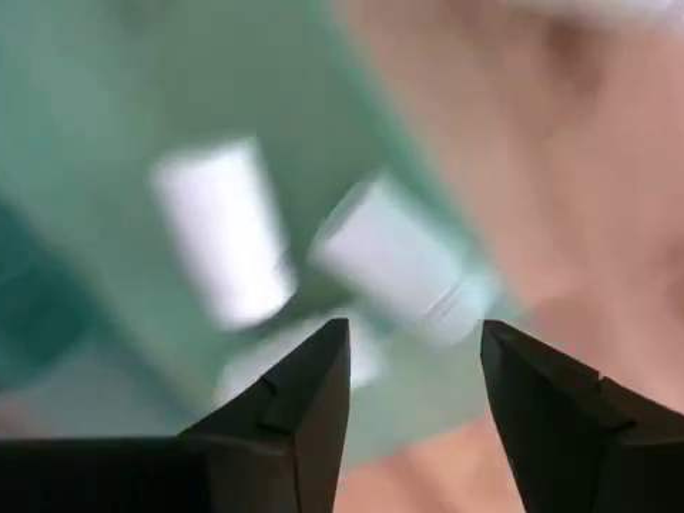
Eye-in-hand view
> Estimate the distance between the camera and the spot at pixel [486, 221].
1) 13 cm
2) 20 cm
2)
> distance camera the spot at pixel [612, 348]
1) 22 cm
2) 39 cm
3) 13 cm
1)
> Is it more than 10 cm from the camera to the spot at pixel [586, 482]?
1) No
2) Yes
1)
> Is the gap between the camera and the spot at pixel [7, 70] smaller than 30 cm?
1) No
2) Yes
2)
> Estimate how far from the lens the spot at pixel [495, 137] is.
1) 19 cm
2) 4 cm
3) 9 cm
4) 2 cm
1)
